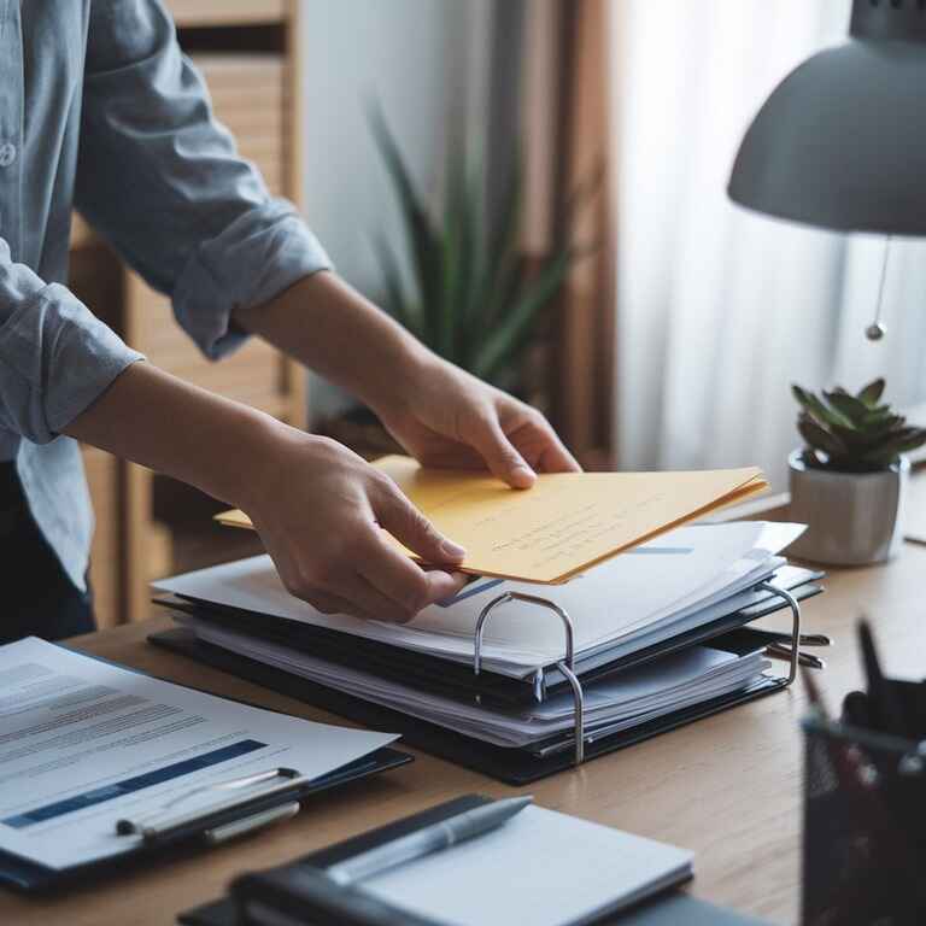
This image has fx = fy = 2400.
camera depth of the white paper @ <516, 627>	1178 millimetres
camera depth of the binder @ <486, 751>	1137 millimetres
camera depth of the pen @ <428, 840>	1000 millimetres
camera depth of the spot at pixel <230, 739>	1123 millimetres
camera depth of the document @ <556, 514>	1230 millimetres
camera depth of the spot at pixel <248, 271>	1450 millimetres
